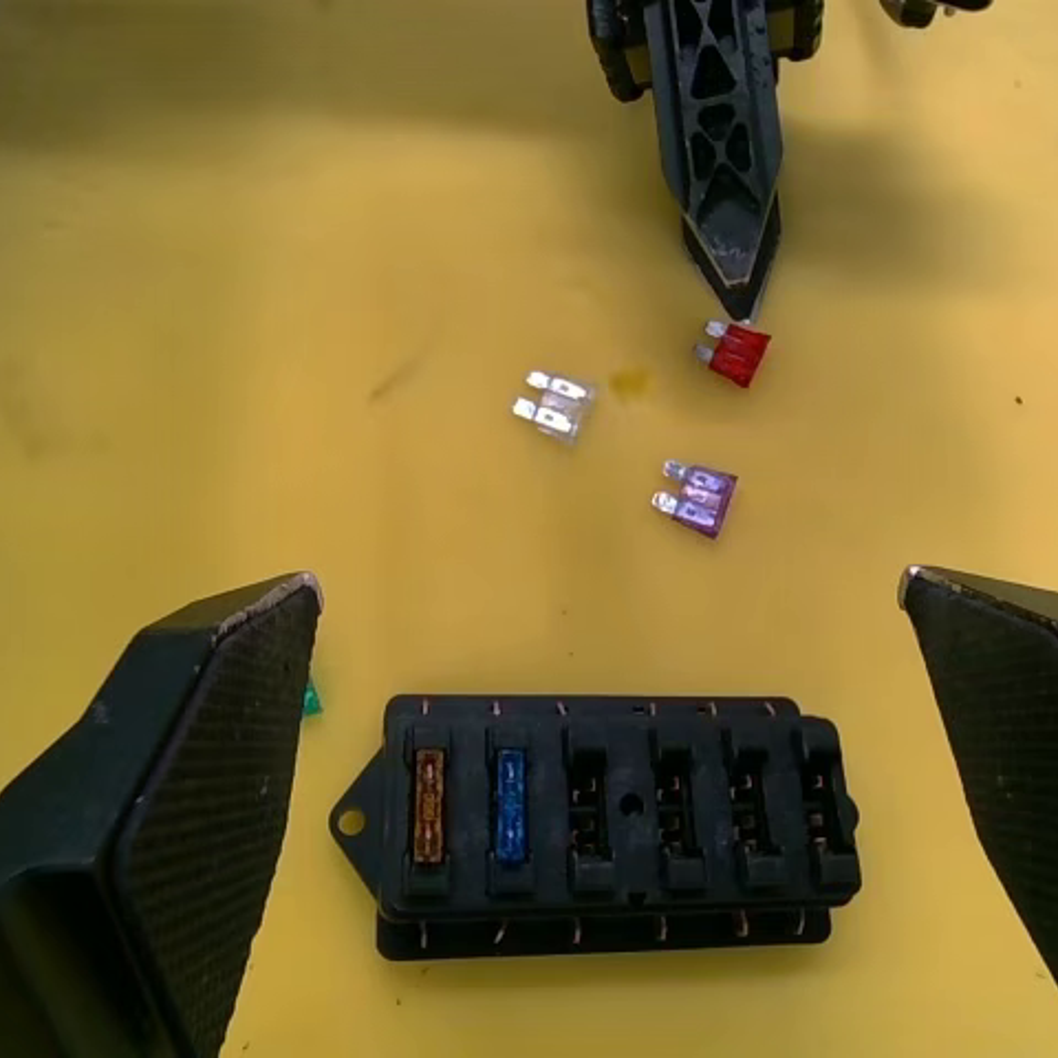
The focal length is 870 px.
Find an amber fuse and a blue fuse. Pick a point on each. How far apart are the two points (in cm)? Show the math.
Amber fuse: at (426, 807), depth ≈ 15.4 cm
Blue fuse: at (510, 807), depth ≈ 15.6 cm
Gap in the image plane ≈ 1.5 cm
Depth gap = 15.6 - 15.4 = 0.2 cm
Straight-line distance = √(gap in the image plane² + depth gap²) = √(1.5² + 0.2²) = 1.5 cm
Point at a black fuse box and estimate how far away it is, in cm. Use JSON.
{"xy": [607, 858], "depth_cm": 15.8}
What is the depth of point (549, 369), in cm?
22.8
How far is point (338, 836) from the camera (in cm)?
17.1
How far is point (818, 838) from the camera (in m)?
0.166
